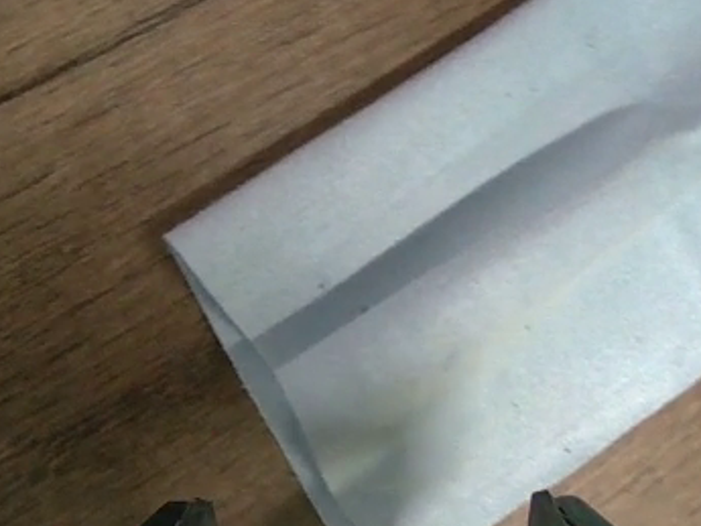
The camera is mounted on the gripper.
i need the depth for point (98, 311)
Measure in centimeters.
10.0
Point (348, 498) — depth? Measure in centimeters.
11.2
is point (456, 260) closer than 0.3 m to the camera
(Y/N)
Y.
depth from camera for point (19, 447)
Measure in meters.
0.100
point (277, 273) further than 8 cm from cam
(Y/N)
Y.
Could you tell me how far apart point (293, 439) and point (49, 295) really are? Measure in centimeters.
3.7
